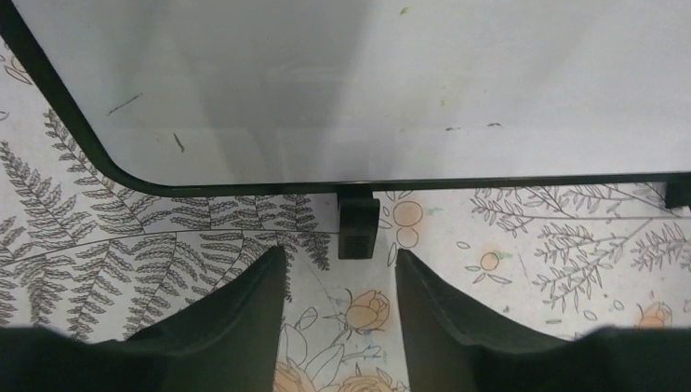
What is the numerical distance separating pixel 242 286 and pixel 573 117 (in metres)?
0.11

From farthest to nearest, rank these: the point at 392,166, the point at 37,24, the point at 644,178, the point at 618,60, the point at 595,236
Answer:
the point at 595,236, the point at 644,178, the point at 392,166, the point at 618,60, the point at 37,24

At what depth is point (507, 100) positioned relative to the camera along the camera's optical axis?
0.370 ft

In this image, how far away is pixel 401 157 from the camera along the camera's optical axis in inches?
5.09

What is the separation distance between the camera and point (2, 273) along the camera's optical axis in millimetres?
144

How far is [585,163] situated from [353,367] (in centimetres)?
11.9

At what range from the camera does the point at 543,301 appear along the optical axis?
6.97 inches

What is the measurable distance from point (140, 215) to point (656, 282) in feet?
0.76

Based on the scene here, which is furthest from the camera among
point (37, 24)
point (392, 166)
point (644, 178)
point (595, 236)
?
point (595, 236)

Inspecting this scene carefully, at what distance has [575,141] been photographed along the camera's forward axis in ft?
0.43

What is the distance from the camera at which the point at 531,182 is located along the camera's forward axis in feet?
0.49

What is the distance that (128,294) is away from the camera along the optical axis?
15.1cm

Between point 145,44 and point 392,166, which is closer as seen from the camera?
point 145,44

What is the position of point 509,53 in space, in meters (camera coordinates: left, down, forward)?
(-0.041, -0.035, 0.099)

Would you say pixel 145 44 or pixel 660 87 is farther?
pixel 660 87

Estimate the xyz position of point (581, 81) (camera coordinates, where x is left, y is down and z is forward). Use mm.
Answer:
(-65, -31, 109)

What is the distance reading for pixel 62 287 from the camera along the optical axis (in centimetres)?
14.7

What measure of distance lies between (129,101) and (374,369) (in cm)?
13.3

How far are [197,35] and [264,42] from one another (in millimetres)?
14

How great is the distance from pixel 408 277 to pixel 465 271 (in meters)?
0.06

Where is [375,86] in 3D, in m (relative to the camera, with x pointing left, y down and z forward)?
(-0.008, -0.028, 0.104)

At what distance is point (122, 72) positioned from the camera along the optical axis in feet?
0.30
